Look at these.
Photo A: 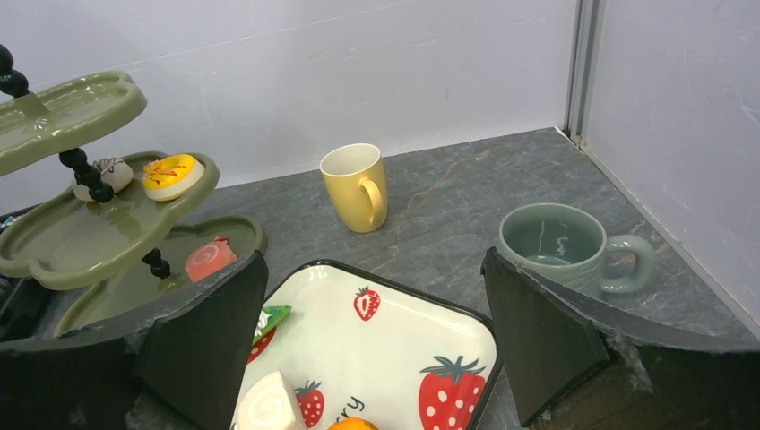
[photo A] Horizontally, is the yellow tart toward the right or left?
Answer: Left.
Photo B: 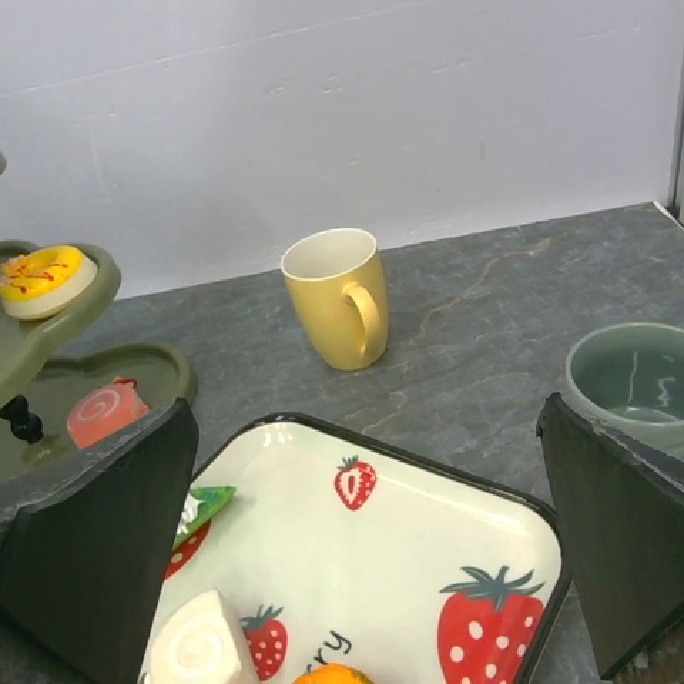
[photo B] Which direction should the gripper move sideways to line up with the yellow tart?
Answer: Left.
